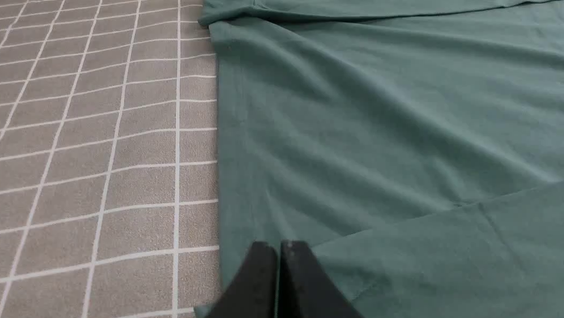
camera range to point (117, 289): 10 inches
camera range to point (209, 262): 11 inches
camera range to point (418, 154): 13 inches
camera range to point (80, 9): 23 inches
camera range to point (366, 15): 19 inches
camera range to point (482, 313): 10 inches
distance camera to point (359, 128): 14 inches
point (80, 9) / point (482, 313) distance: 21 inches
